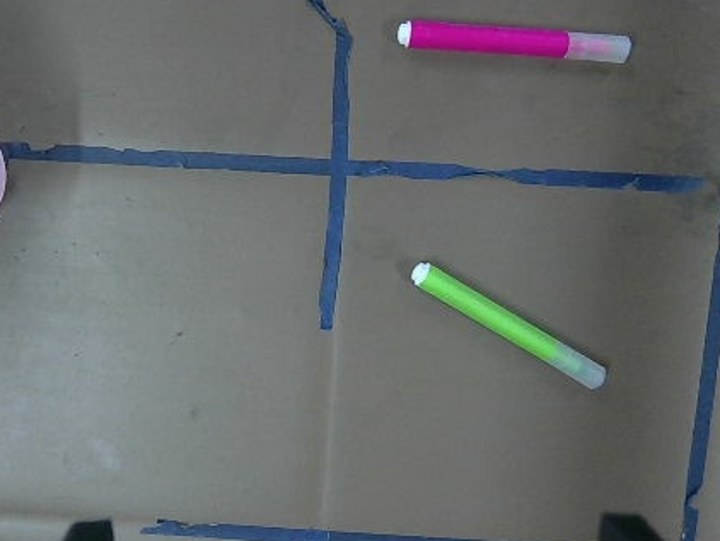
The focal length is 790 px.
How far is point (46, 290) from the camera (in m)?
0.495
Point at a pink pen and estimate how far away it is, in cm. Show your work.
Location: (420, 34)
Endpoints: (398, 32), (629, 48)
Span in the image = sqrt((629 - 398)**2 + (48 - 32)**2) = 232 px
Physical span ~ 13.6 cm
Distance = focal length * physical span / span in the image = 790 * 13.6 / 232 = 46.3 cm
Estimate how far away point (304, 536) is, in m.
0.511
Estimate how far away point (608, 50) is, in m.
0.462
